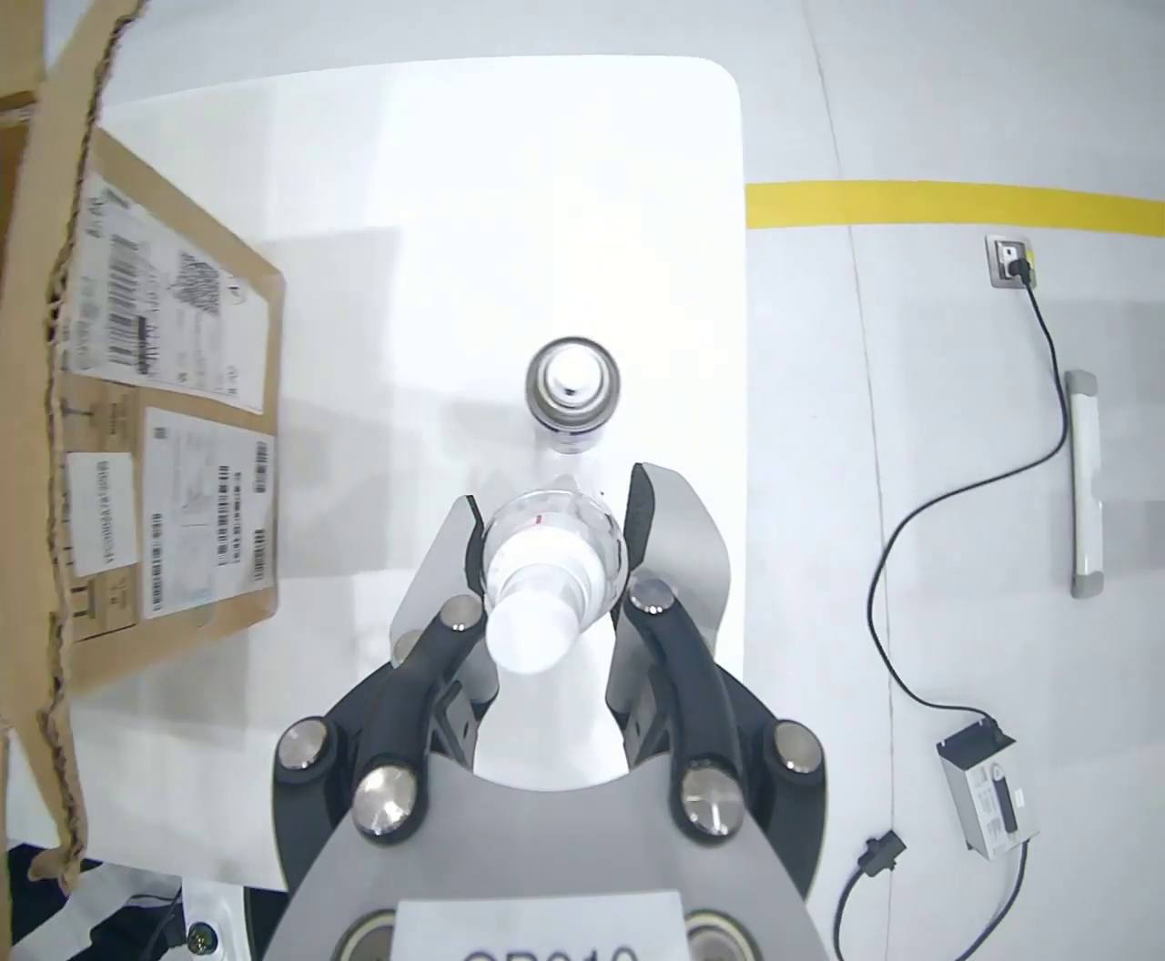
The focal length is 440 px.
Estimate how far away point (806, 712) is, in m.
0.82
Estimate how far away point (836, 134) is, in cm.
88.0
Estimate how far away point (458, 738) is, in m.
0.08
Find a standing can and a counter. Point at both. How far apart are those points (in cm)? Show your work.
Standing can: at (572, 388), depth ≈ 17.9 cm
Counter: at (408, 300), depth ≈ 29.0 cm
Difference across the image ≈ 13.6 cm
Depth difference = 29.0 − 17.9 = 11.1 cm
Straight-line distance = √(difference across the image² + depth difference²) = √(13.6² + 11.1²) = 17.6 cm
